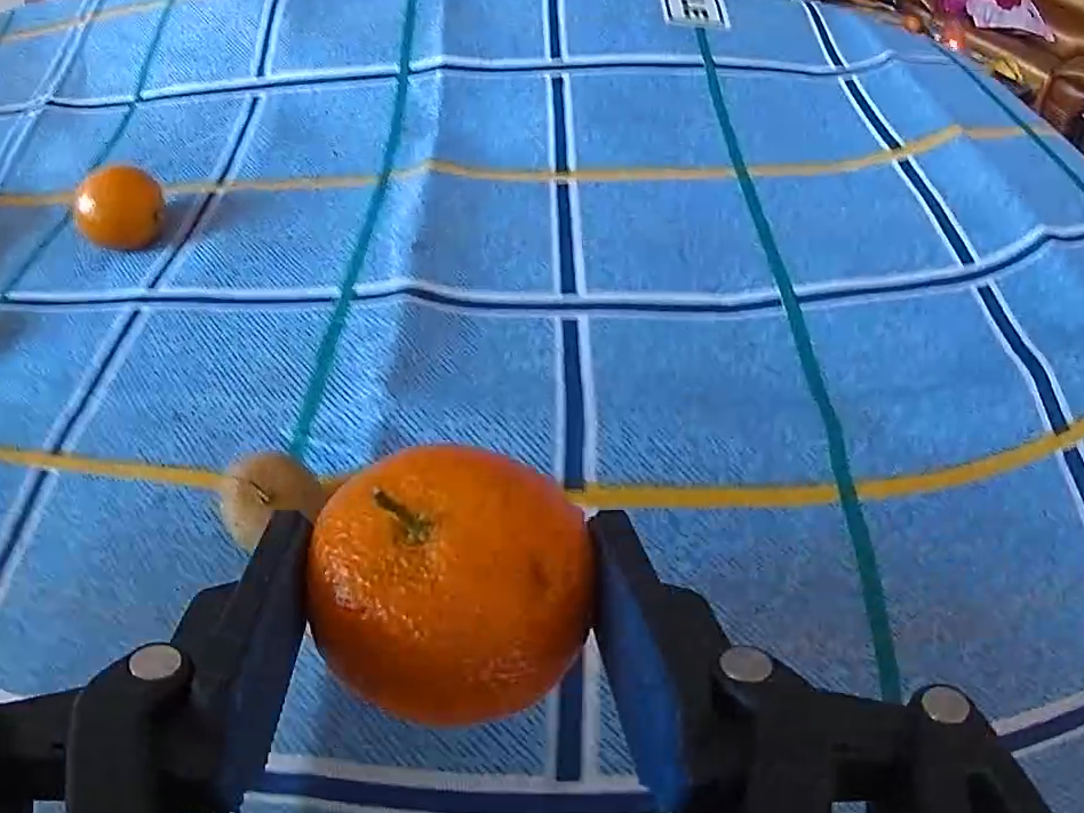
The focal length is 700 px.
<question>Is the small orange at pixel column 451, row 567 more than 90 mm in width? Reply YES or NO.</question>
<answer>NO</answer>
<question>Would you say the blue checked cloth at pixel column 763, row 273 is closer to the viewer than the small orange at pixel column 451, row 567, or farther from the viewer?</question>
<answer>Farther</answer>
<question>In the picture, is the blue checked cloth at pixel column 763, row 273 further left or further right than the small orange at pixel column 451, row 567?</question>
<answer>Right</answer>
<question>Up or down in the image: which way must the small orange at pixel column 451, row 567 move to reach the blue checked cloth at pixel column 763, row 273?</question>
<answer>Up</answer>
